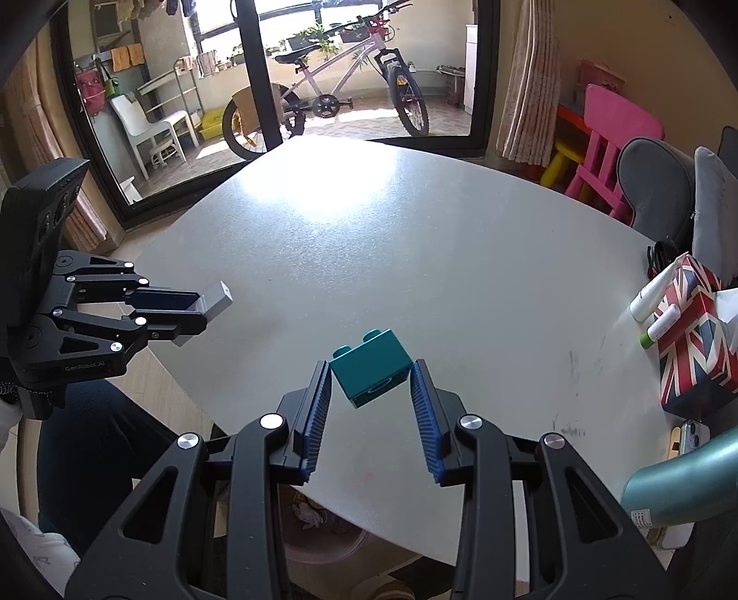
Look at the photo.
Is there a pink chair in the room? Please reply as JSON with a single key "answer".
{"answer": "yes"}
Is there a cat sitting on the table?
No, there is no cat on the table.
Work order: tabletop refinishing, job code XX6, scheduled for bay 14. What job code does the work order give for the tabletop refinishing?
Job code XX6
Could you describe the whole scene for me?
A black gripper holds a small teal toy brick over a white table, with another black gripper off to the left holding a small grey object. On the right are a tissue box with a Union Jack pattern, a teal bottle and a pink chair. Behind the table, glass doors look out onto a sunlit balcony with a bicycle, a white chair and some plants.
From where this photo was taken, how far away is the surface at [296, 469]? (in cm) Round it.
6 centimeters
